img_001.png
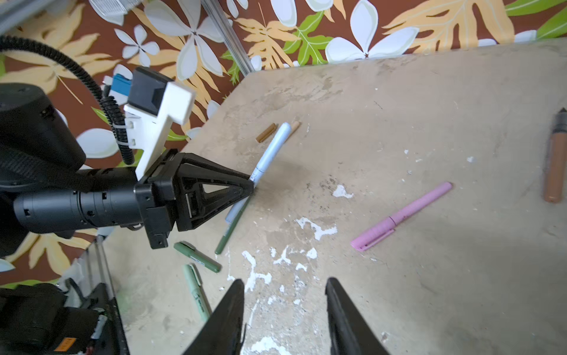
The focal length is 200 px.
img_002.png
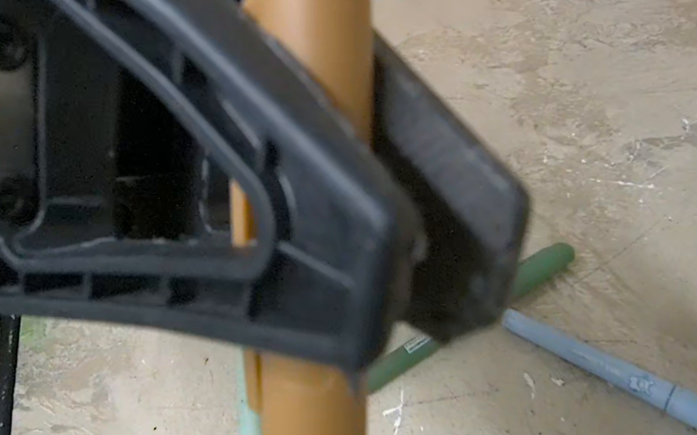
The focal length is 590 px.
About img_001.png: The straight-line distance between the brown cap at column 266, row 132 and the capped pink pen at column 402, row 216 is 329mm.
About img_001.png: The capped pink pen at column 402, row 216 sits 243mm from the camera.
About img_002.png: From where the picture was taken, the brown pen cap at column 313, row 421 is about 67mm away.
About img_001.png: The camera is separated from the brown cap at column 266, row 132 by 475mm.
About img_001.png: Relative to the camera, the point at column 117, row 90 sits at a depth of 171mm.
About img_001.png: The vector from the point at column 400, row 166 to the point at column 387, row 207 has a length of 65mm.
